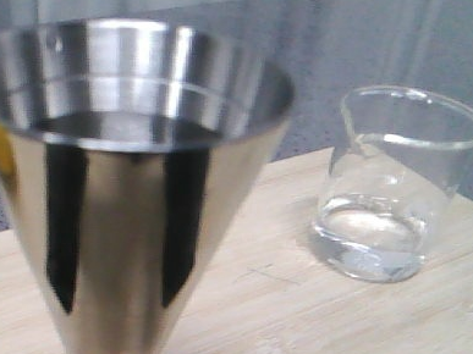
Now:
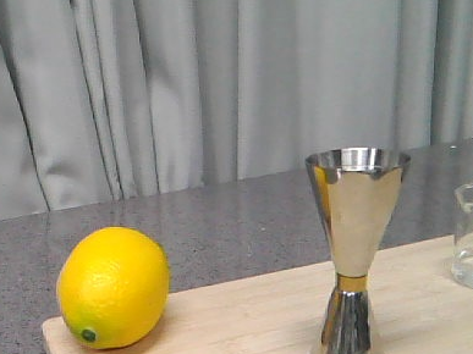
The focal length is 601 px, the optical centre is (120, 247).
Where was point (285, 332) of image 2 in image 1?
out of view
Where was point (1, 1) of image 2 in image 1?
out of view
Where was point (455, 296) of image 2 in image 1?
[314, 290]
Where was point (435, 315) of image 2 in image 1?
[281, 342]
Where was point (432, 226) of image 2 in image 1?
hidden
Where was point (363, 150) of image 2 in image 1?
[156, 38]
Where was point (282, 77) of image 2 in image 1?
out of view
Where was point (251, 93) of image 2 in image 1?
out of view
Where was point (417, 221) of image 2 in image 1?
hidden
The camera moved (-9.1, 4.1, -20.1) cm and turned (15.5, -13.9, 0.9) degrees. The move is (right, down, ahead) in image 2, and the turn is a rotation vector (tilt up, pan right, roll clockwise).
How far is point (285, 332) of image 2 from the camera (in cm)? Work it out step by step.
Match in image 1: out of view, so can't triangulate
Depth by eye: about 36.8 cm
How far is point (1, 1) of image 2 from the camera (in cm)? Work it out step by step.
Match in image 1: out of view, so can't triangulate
Depth by eye: about 65.6 cm
